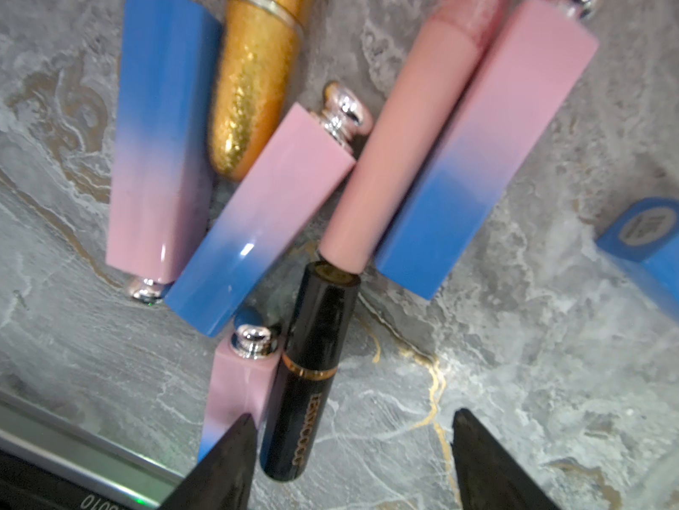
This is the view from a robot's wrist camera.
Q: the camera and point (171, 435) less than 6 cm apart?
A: Nope.
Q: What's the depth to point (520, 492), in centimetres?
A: About 5.8 cm from the camera.
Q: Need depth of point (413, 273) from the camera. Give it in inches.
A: I'd say 3.1 in.
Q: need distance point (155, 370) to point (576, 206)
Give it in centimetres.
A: ~16.5 cm
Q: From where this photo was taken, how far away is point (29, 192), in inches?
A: 4.1 in, roughly.
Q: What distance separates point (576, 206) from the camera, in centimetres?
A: It's about 8.7 cm away.
